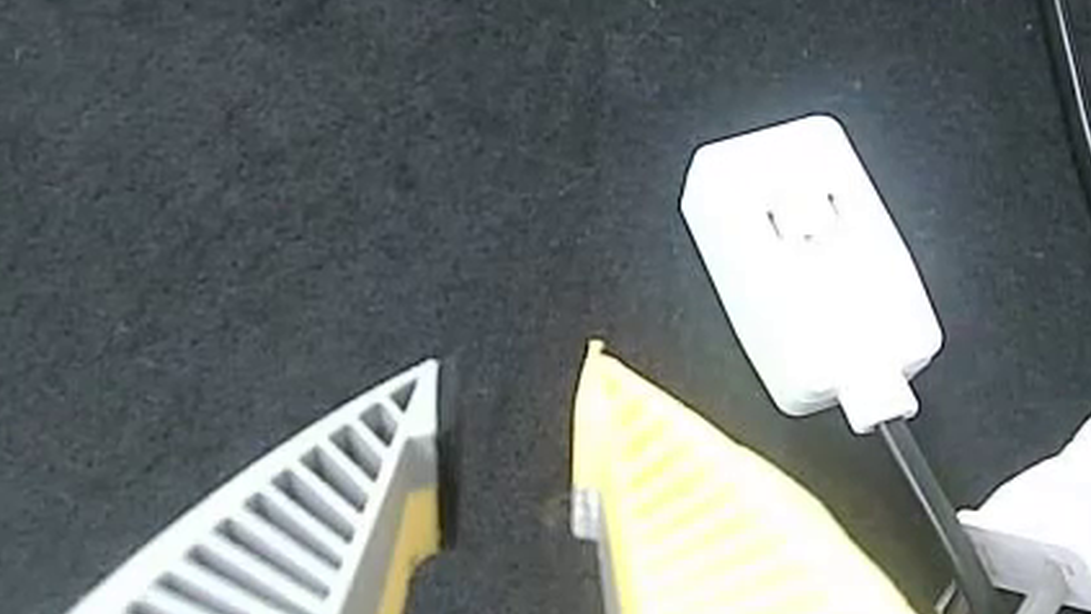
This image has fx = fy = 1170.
Viewed in portrait after a clockwise quarter-turn, does the corded socket lie toward the top or bottom?
bottom
To blur out the corded socket for privacy, which half of the image should I blur, right or left?
right
